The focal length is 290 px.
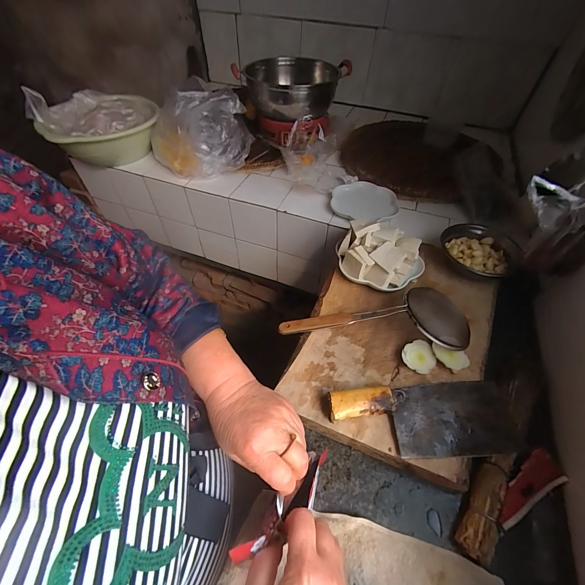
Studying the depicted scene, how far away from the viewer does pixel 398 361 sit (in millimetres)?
515

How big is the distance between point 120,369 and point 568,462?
0.64 m

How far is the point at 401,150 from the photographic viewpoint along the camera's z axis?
104.9 cm

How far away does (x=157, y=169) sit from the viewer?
3.023 ft

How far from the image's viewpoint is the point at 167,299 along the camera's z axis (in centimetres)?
33.4

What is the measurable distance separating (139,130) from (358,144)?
69.8 cm

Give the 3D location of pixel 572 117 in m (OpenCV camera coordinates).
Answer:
(0.763, -0.475, 0.800)

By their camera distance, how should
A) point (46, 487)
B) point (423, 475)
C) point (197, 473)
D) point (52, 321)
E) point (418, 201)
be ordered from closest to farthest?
point (46, 487)
point (52, 321)
point (197, 473)
point (423, 475)
point (418, 201)

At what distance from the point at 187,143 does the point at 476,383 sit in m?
0.89

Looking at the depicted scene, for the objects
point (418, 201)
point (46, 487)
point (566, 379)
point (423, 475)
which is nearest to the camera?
point (46, 487)

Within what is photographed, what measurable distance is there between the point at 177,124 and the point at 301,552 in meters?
0.92

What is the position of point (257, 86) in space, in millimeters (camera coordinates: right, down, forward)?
(-100, -584, 833)

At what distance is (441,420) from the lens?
44.5 cm

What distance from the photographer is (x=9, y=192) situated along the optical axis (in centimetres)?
19.8

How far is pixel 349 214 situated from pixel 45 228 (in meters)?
0.71

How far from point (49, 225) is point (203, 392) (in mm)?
200

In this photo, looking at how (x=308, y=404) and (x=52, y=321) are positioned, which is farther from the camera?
(x=308, y=404)

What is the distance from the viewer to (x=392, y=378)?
49.5cm

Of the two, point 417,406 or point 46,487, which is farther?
point 417,406

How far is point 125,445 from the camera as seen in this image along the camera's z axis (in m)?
0.20

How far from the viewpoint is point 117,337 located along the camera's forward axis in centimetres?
21.6

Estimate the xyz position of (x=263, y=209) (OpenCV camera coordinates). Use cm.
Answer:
(-8.3, -23.6, 83.2)

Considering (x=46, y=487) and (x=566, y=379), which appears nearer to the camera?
(x=46, y=487)
